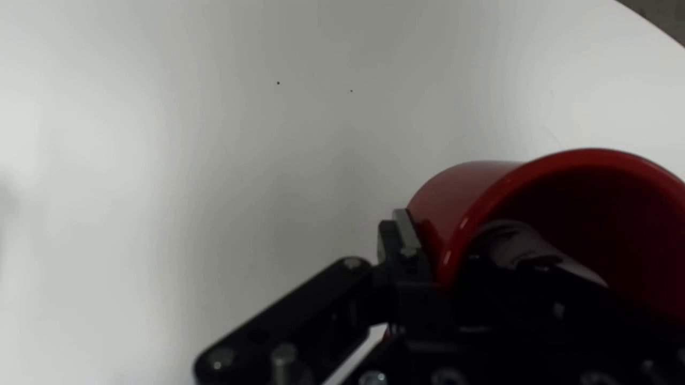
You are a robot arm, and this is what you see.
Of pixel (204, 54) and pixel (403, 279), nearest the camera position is pixel (403, 279).
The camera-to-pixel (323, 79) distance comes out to 10.4 in.
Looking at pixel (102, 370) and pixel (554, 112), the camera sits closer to pixel (102, 370).
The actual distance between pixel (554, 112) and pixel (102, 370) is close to 13.5 in.
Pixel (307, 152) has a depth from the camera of 10.3 in.
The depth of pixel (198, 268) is 9.8 in.
